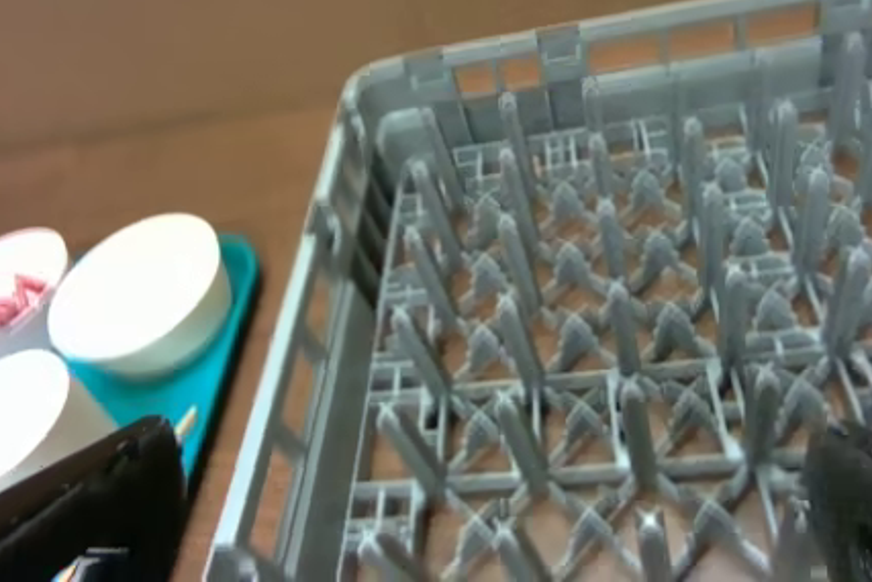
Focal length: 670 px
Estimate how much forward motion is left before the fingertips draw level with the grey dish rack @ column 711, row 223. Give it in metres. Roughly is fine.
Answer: 0.24
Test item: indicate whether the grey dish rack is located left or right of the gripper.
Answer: right
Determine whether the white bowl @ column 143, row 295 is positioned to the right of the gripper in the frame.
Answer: No.
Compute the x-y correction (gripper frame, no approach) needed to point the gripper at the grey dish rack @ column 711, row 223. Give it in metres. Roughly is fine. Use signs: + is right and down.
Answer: [0.11, 0.08]
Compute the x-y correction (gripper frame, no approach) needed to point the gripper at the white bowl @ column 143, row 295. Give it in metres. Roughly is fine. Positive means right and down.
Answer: [-0.24, 0.16]
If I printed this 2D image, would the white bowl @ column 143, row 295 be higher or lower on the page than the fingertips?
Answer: Higher.
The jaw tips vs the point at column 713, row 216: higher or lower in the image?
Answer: Lower.
